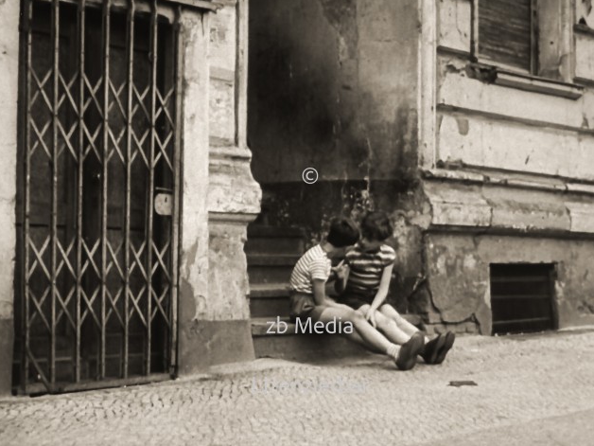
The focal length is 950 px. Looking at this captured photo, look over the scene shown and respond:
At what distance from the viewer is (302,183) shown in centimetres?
988

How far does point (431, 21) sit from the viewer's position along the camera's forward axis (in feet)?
30.7

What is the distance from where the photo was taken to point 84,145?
6742 millimetres

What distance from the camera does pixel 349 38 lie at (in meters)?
9.66

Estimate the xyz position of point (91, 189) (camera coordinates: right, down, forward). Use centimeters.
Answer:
(-147, -24, 682)

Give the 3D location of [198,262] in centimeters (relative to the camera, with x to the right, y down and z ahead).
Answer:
(-74, 30, 717)

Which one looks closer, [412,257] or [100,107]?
[100,107]

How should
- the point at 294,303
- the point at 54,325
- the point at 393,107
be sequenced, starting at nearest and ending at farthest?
the point at 54,325 < the point at 294,303 < the point at 393,107

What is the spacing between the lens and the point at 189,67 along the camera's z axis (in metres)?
7.21

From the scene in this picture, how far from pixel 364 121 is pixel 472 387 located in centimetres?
339

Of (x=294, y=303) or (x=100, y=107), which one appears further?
(x=294, y=303)

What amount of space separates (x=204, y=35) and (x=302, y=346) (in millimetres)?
2683

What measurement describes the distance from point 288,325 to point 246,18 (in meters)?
2.60

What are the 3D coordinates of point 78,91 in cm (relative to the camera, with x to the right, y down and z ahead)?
(-152, -91, 663)

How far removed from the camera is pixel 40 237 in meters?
6.58

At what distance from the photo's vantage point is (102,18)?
6.75 metres

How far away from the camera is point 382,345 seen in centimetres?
773

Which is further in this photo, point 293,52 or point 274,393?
point 293,52

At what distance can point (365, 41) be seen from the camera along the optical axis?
9581 mm

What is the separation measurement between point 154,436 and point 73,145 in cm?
234

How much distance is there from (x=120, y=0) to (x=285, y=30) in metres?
3.39

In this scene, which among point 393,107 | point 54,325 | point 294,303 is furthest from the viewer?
point 393,107

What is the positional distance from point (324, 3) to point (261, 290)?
3.22 metres
